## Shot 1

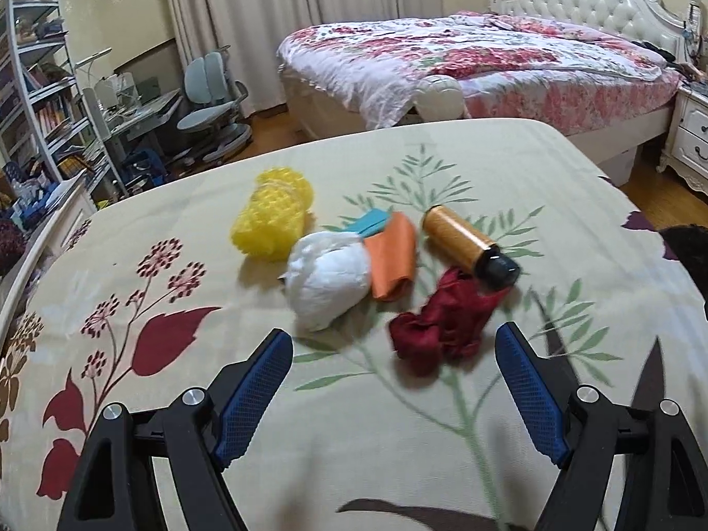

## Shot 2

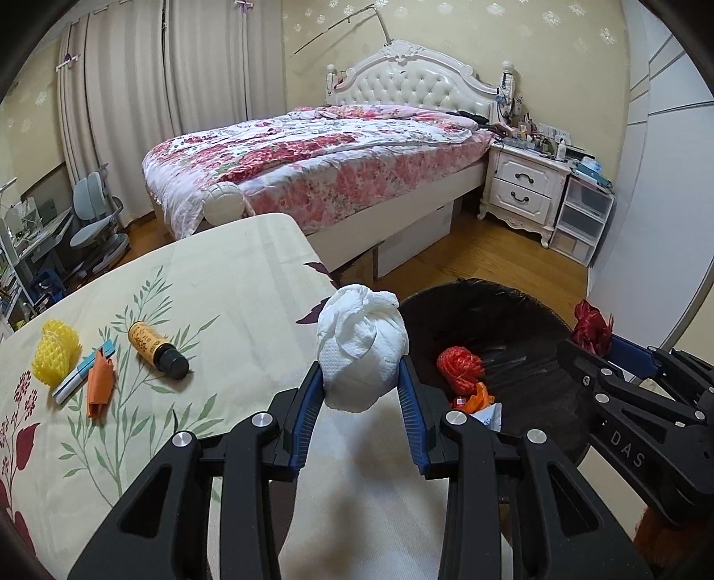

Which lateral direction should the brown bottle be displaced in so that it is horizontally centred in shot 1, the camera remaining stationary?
left
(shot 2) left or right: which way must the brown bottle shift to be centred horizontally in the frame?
right
